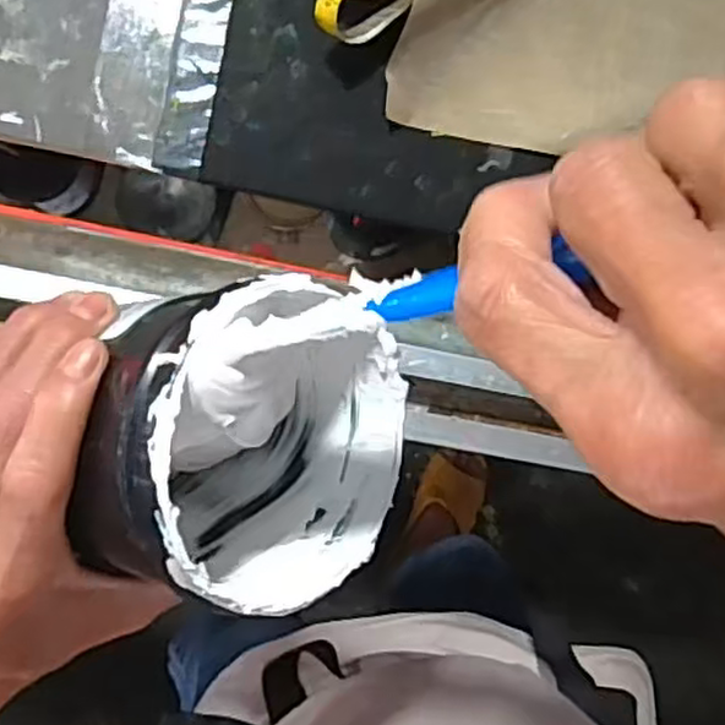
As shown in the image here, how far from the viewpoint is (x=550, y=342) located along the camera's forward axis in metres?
0.147

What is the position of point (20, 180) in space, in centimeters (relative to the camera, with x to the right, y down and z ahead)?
(-39.3, -21.3, 95.7)

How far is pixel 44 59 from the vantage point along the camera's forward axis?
0.460 meters

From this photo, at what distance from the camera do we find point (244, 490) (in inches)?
13.74

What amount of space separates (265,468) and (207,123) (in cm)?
22.1

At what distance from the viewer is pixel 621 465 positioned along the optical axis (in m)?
0.131

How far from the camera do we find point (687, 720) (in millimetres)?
1383

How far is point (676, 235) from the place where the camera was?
0.134 metres

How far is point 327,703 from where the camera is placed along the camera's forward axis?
437 mm

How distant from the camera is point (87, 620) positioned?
1.017ft

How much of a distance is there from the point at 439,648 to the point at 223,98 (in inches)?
15.10

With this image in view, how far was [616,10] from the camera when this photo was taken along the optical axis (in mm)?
486

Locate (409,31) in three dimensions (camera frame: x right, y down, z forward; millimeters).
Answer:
(26, -184, 447)

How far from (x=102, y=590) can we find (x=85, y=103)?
0.283 m

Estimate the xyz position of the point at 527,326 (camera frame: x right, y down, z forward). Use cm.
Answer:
(3.0, -0.7, 15.0)

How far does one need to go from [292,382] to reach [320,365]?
0.015m
